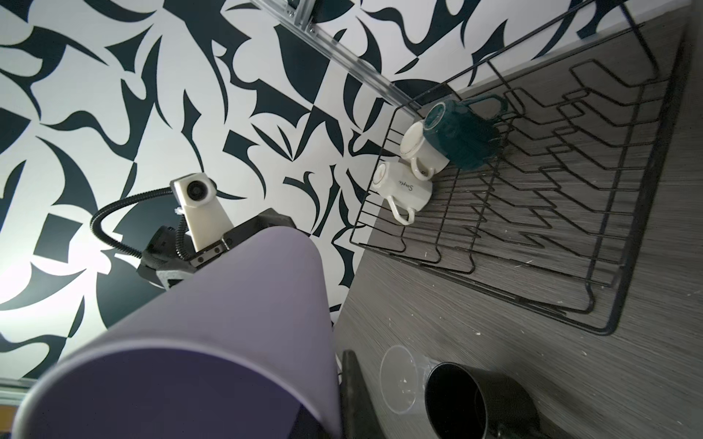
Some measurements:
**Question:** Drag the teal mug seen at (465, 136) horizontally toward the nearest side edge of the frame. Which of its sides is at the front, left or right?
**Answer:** Right

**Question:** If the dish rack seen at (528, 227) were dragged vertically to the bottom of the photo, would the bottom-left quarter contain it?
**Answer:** No

